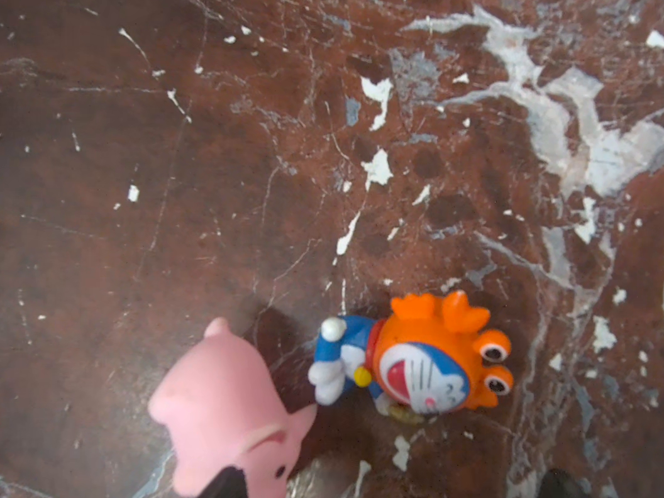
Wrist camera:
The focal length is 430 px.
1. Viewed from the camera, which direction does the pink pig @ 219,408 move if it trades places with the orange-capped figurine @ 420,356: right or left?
right
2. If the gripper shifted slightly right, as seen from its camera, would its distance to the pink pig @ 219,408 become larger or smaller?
larger
